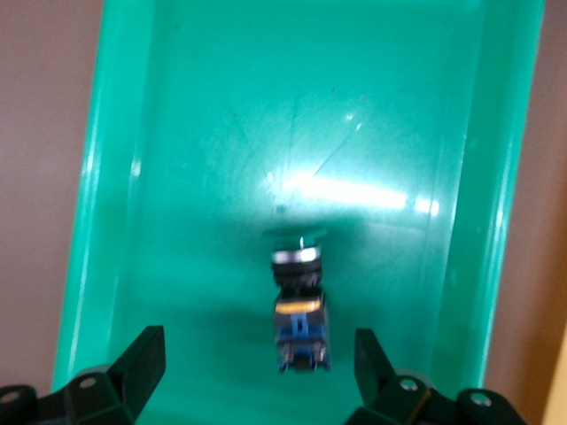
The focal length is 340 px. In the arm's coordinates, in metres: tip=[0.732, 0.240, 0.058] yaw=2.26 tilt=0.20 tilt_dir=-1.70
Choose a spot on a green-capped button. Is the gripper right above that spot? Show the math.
Green-capped button: at (300, 305)
Spot straight below the gripper: (271, 324)
Offset right in the image ≈ 0.017 m
Offset up in the image ≈ 0.011 m
Image right, in the arm's axes = (cos(yaw), sin(yaw)) = (cos(2.26), sin(2.26)) = (-0.636, 0.772)
Image up, in the arm's axes = (-sin(yaw), cos(yaw)) = (-0.772, -0.636)
Move = offset right × image right + offset up × image up = 0.017 × (-0.636, 0.772) + 0.011 × (-0.772, -0.636) = (-0.019, 0.006) m
Target = tip + move = (0.732, 0.240) + (-0.019, 0.006) = (0.713, 0.246) m
Length of the move = √((-0.019)² + 0.006²) = 0.01992 m
Lined up (within 0.02 m)? 0.01992 < 0.02, so yes
